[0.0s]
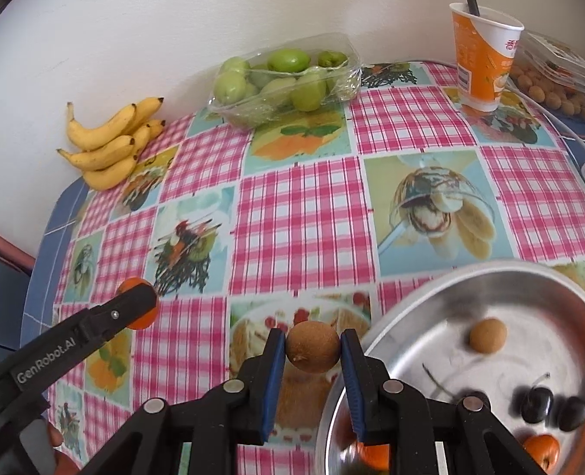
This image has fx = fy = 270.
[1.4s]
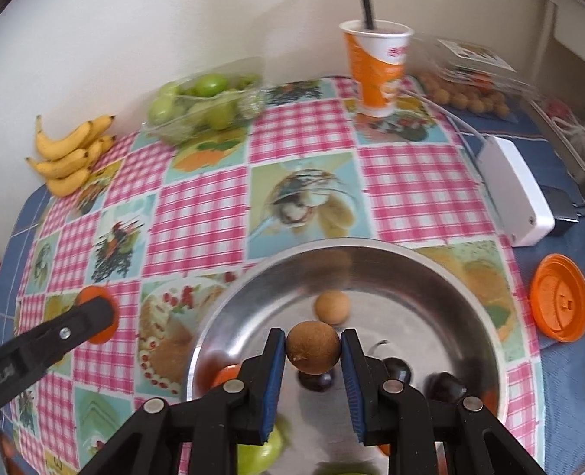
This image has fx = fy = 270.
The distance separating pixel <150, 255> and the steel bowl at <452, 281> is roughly 292 mm.
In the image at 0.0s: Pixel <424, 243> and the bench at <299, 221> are 105 mm apart.
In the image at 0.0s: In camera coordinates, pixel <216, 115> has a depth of 370 mm.
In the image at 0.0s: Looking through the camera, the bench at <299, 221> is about 229 mm away.
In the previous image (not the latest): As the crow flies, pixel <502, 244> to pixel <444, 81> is 243 mm.
